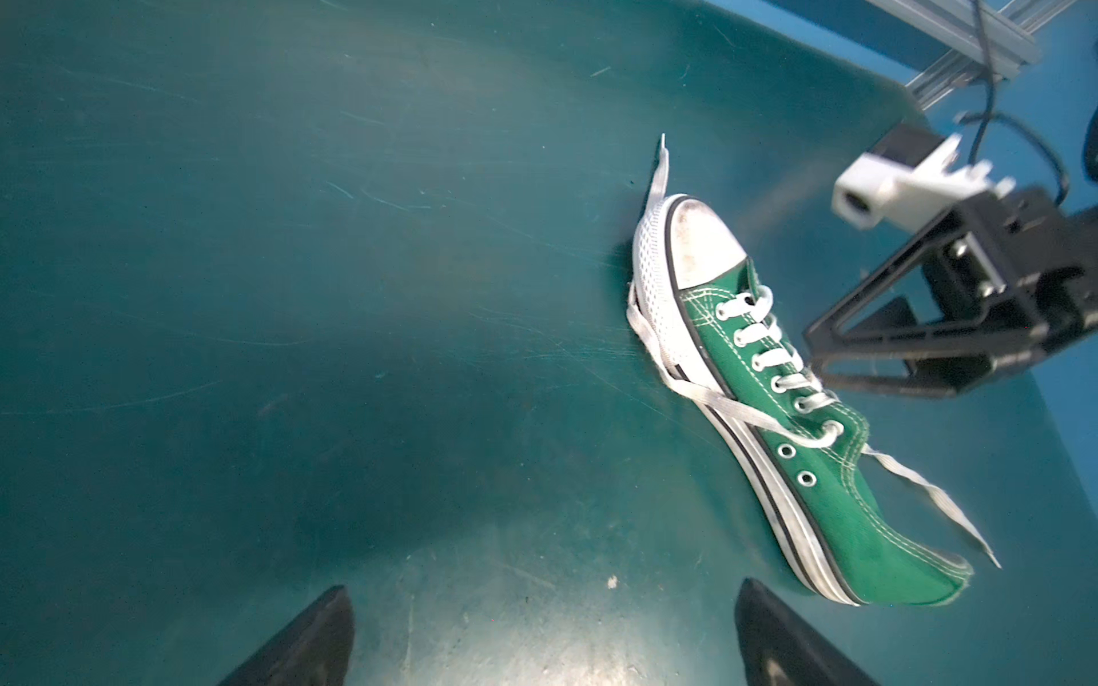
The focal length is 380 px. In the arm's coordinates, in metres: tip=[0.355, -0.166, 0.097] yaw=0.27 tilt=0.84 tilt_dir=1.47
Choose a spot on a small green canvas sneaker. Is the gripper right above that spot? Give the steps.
Small green canvas sneaker: at (726, 358)
Going straight down, the gripper lands at: (463, 550)
Offset right in the picture ≈ 0.138 m
Offset up in the picture ≈ 0.090 m
Picture right, in the arm's axes = (cos(yaw), sin(yaw)) = (cos(0.27), sin(0.27)) = (0.964, 0.267)
Picture up, in the arm's axes = (-sin(yaw), cos(yaw)) = (-0.267, 0.964)
Move = offset right * picture right + offset up * picture up = 0.138 * (0.964, 0.267) + 0.090 * (-0.267, 0.964) = (0.109, 0.124) m
Target = tip + move = (0.355, -0.166) + (0.109, 0.124) = (0.464, -0.042) m
Distance to move = sqrt(0.109^2 + 0.124^2) = 0.165 m
Lined up (within 0.02 m)? 0.165 >= 0.02, so no
